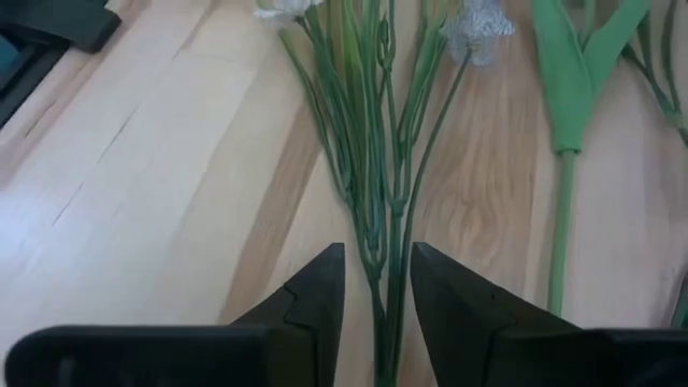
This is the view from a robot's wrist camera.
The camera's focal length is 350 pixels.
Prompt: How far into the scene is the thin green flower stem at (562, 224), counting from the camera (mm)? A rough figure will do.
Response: ~135 millimeters.

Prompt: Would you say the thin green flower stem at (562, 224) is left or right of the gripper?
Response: Right.

